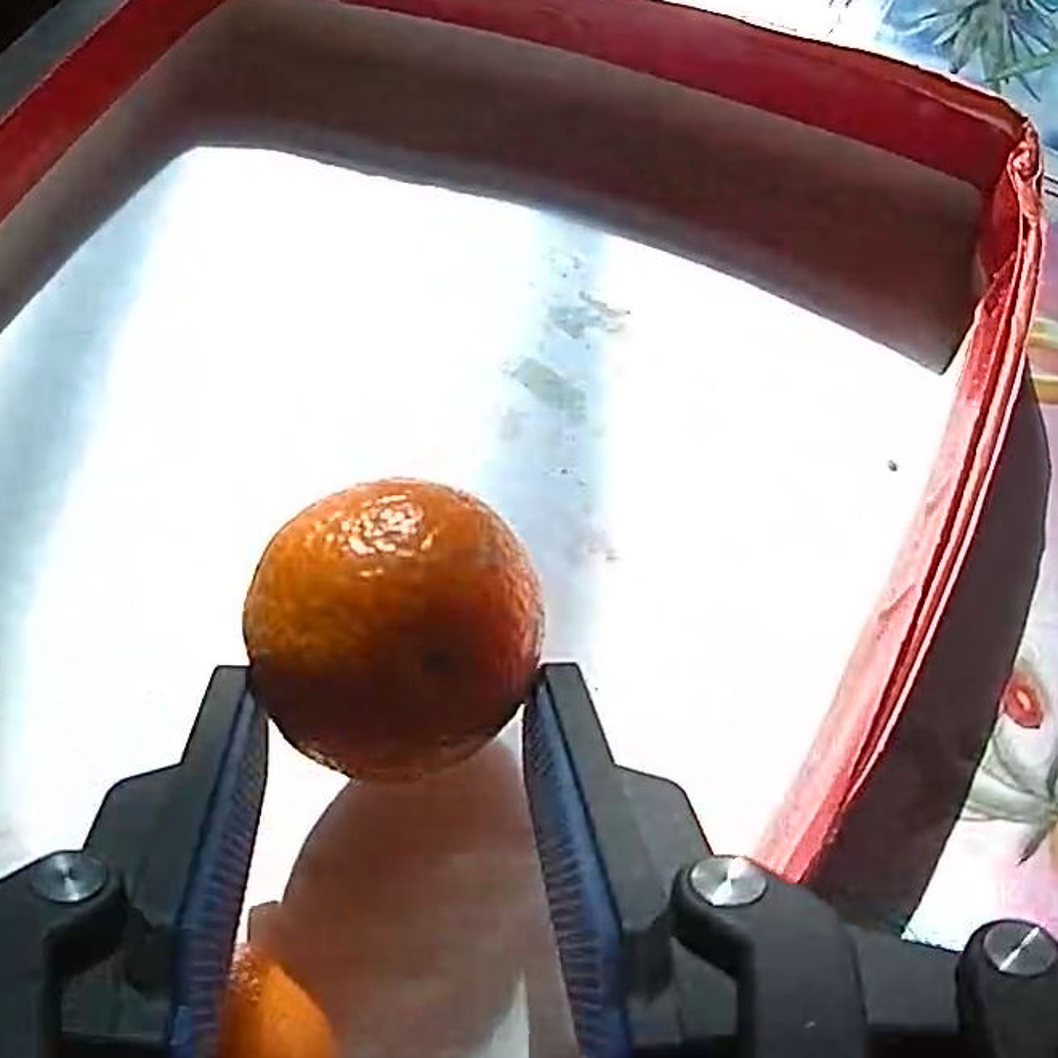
foreground pick, the mandarin vs the red-rimmed tray: The mandarin.
point-to-point distance the mandarin at pixel (391, 625)–the red-rimmed tray at pixel (608, 26): 13cm.
breadth of the mandarin: 4cm.
